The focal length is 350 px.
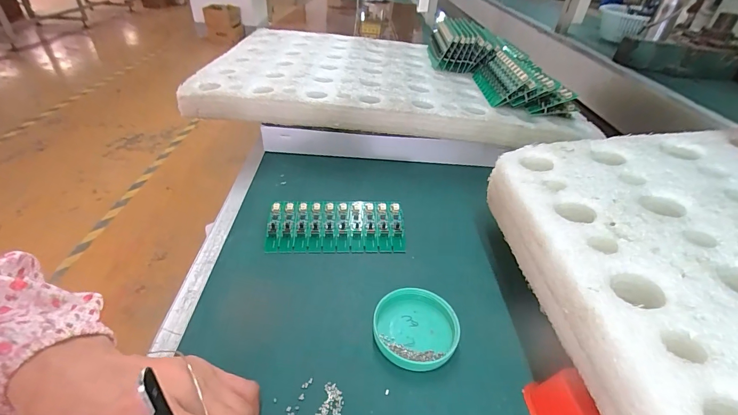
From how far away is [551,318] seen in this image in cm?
25.4

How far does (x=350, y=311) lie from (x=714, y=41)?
1.138 meters

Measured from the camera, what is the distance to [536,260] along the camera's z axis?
25.6cm

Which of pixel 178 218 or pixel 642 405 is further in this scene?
pixel 178 218

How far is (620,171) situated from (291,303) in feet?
0.949

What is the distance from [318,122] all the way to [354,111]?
4.9 centimetres

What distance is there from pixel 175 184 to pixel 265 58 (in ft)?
4.587

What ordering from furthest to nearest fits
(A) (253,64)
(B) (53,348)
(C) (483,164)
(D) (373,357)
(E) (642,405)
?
(A) (253,64) → (C) (483,164) → (D) (373,357) → (B) (53,348) → (E) (642,405)

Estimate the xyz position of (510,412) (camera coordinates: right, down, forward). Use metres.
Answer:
(0.096, 0.140, 0.240)

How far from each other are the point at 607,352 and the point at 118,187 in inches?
82.31

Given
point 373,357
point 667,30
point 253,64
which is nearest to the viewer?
point 373,357

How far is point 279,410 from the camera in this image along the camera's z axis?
0.752 ft

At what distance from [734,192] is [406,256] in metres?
0.252

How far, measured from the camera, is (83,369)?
19.1 cm

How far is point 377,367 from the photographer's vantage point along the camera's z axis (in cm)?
25.7

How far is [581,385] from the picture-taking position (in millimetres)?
216

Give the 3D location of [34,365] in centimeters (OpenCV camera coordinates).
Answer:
(-18.0, 8.5, 19.0)

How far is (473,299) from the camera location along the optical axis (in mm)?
310

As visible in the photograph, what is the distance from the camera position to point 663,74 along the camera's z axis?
900mm

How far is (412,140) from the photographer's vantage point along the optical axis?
460 mm

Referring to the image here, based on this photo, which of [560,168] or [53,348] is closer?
[53,348]

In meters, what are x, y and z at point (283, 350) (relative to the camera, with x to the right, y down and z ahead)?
(-0.064, 0.107, 0.264)

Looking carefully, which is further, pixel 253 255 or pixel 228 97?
pixel 228 97
